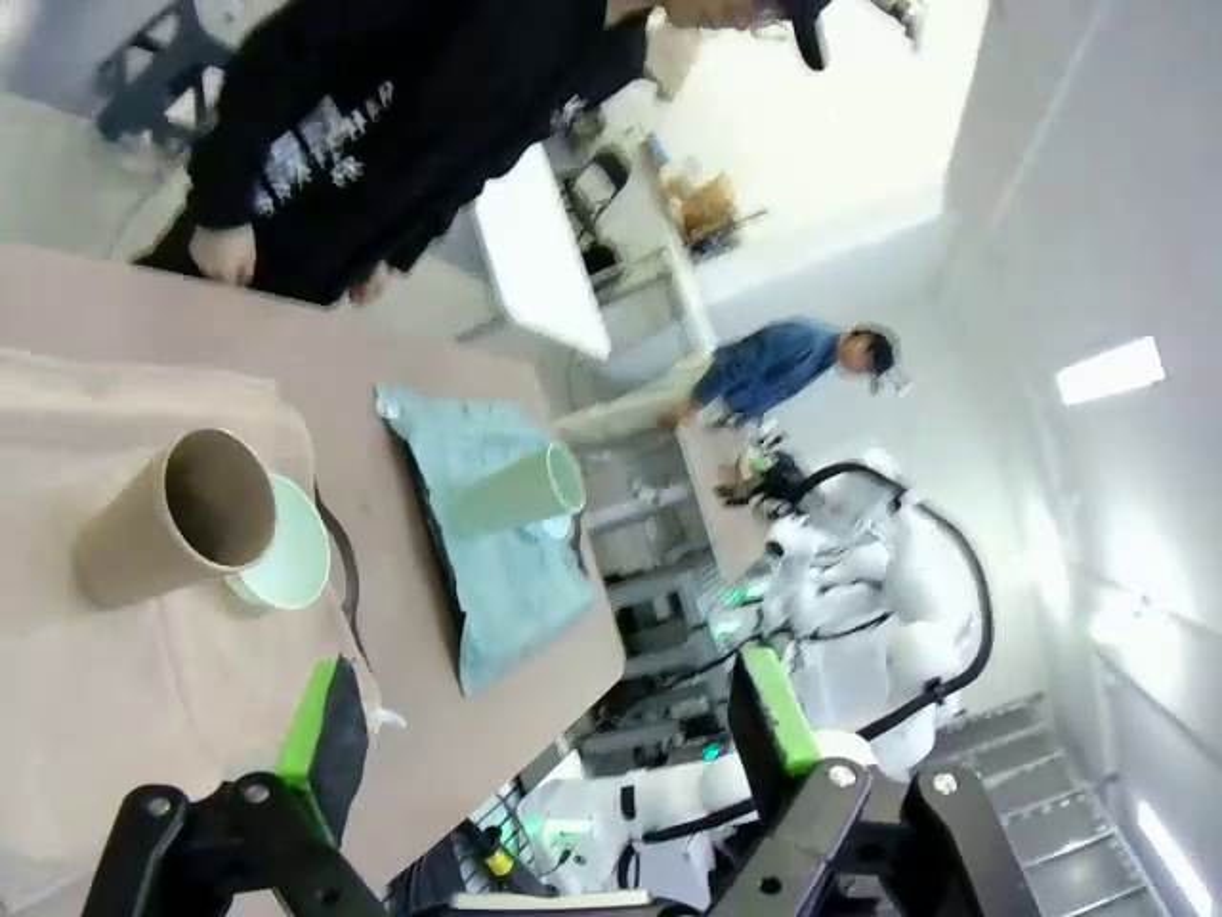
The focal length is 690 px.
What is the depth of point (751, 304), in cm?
410.9
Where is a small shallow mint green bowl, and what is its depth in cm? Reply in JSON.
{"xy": [287, 581], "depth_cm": 52.0}
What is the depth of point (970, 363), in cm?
457.6
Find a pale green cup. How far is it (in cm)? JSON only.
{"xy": [537, 488], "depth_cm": 80.6}
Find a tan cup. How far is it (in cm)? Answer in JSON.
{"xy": [214, 533], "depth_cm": 39.8}
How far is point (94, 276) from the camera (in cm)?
45.8
